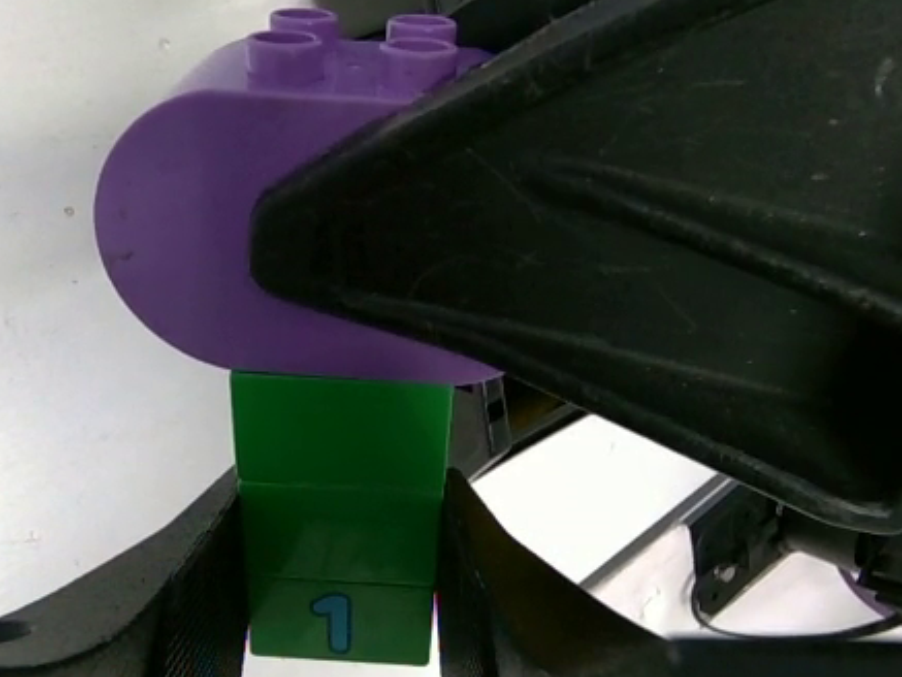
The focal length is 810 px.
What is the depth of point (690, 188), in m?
0.079
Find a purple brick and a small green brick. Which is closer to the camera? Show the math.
Purple brick: at (271, 100), depth: about 9.1 cm
Small green brick: at (304, 430), depth: about 11.8 cm
Comparison: 9.1 < 11.8
Closer: purple brick
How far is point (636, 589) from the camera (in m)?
0.470
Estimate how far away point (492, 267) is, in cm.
8.9
